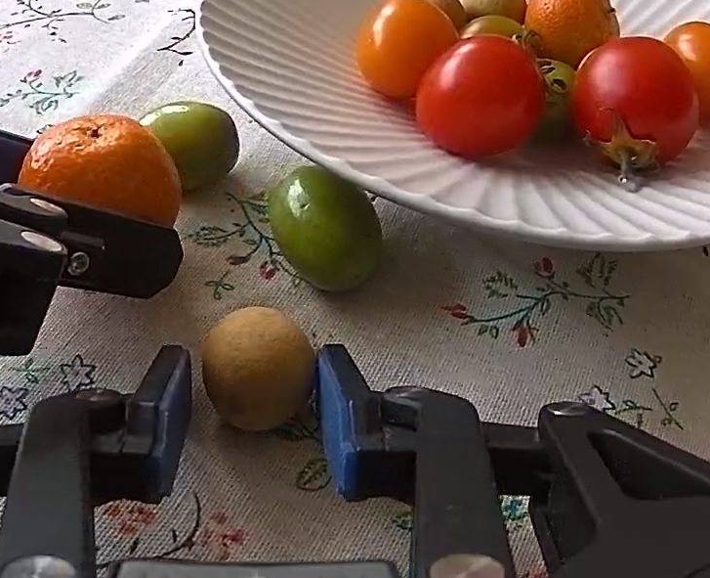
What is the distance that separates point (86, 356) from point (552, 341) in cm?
11.3

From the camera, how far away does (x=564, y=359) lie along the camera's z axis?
0.174 metres

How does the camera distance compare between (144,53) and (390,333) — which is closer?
(390,333)

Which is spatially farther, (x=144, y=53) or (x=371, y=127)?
(x=144, y=53)

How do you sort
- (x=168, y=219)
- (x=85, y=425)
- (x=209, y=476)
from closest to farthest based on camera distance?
(x=85, y=425) < (x=209, y=476) < (x=168, y=219)

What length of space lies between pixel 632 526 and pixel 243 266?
0.140 metres

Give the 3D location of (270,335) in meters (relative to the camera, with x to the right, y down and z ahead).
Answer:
(-0.017, 0.010, 0.149)

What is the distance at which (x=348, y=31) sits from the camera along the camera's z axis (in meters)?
0.239

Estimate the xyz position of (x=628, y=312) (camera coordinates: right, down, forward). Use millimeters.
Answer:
(73, 8, 185)

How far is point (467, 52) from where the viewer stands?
0.620ft

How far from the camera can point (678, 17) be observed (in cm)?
24.6

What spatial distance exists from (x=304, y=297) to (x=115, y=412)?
0.090m

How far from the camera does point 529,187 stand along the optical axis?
0.611 feet

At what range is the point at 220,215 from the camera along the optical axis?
20.2 cm

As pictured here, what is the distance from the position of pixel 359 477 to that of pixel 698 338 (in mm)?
125

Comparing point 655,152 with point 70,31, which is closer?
point 655,152

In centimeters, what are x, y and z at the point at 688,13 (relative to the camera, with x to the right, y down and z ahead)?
(13.2, -10.0, 24.5)

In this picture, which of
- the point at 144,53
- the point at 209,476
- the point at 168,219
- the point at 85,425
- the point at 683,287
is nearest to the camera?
the point at 85,425

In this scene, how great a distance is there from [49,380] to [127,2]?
196 mm

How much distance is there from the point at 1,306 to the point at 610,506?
0.278 feet

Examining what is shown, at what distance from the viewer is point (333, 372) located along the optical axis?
0.118m

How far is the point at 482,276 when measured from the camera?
7.42 inches

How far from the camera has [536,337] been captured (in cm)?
17.7
